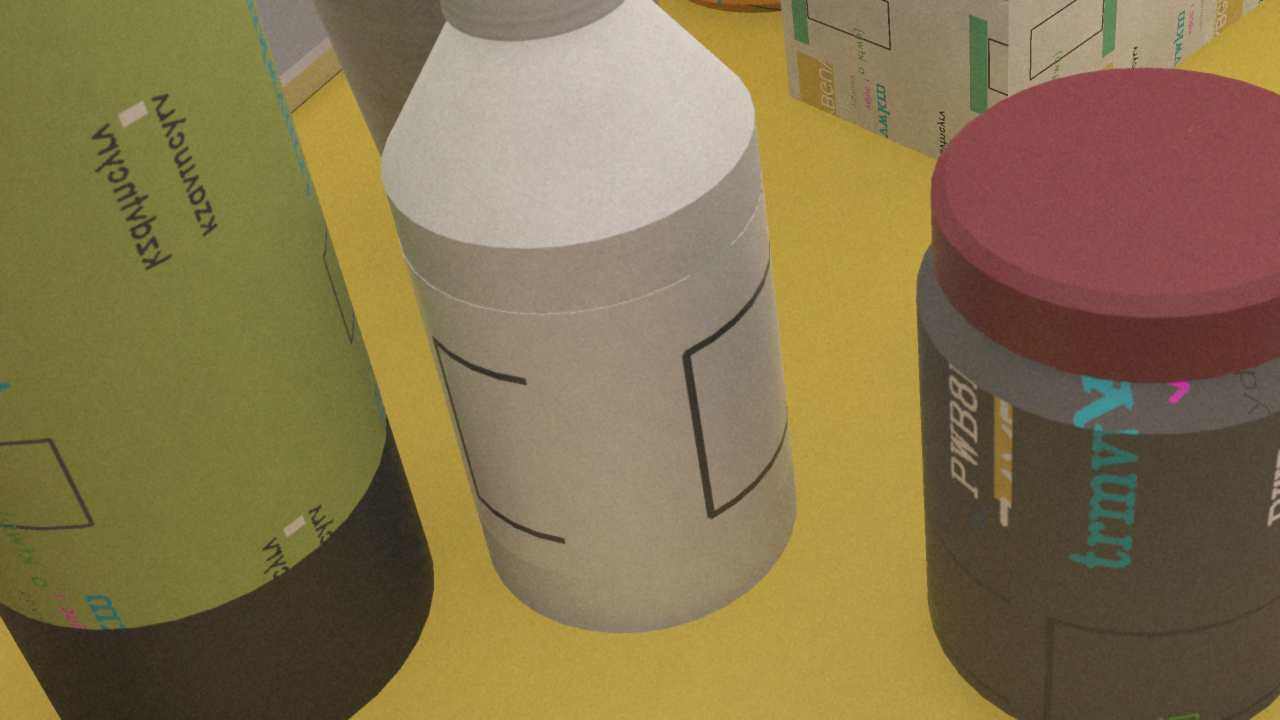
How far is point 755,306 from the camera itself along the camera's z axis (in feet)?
0.910

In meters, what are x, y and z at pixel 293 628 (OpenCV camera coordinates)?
(-0.058, 0.045, 0.281)

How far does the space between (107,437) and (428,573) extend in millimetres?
88

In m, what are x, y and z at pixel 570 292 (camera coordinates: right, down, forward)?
(-0.011, -0.010, 0.254)

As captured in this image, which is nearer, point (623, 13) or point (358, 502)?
point (623, 13)

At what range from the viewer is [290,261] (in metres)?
0.254

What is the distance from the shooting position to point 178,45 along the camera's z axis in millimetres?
223

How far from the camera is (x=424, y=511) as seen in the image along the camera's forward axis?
33.7 centimetres

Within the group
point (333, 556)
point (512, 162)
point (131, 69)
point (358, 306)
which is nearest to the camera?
point (131, 69)

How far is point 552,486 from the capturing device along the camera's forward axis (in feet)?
0.929

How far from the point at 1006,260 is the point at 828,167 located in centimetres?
19.1

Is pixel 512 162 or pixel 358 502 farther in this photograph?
pixel 358 502

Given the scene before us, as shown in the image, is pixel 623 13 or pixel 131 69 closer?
pixel 131 69

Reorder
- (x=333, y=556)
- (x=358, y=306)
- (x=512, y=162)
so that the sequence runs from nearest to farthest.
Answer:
1. (x=512, y=162)
2. (x=333, y=556)
3. (x=358, y=306)

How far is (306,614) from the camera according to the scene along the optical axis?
281mm

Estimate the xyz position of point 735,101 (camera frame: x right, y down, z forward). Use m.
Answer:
(0.015, -0.041, 0.265)

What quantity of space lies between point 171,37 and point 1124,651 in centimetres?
16.3

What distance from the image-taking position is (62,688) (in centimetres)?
28.8

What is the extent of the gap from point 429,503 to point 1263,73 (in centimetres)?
23.4

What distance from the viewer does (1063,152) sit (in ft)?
0.781

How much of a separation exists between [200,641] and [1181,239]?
16.5cm

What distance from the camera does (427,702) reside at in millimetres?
300

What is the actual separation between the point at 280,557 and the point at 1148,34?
25.2cm
